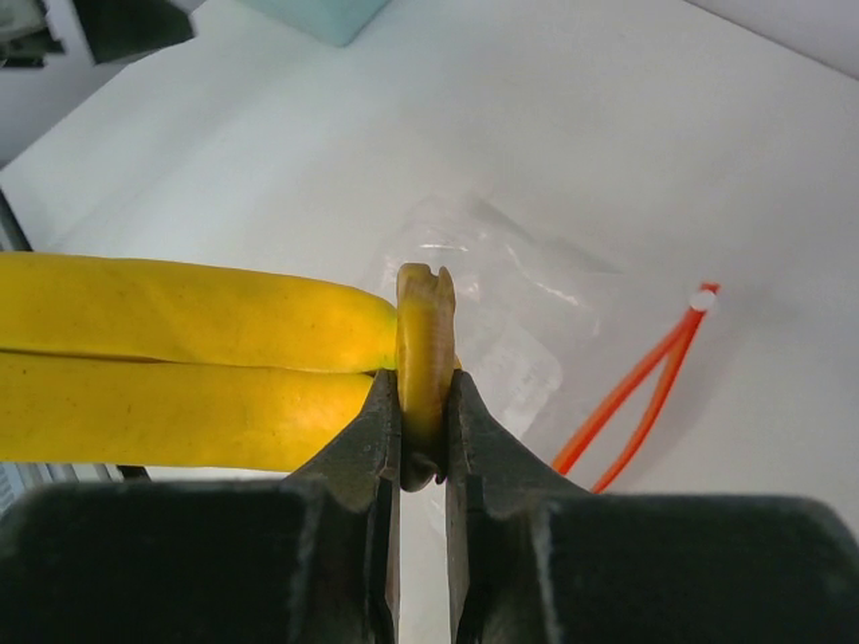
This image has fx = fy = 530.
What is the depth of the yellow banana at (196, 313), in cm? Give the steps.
Actual span: about 3.4 cm
Endpoints: (193, 362), (200, 266)
Span in the image = sqrt((200 - 193)^2 + (362 - 266)^2) = 96 px
Depth = focal length * actual span / span in the image = 530 * 3.4 / 96 = 18.8 cm
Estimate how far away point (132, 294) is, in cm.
17.5
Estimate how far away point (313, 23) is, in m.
0.602
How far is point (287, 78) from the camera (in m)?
0.629
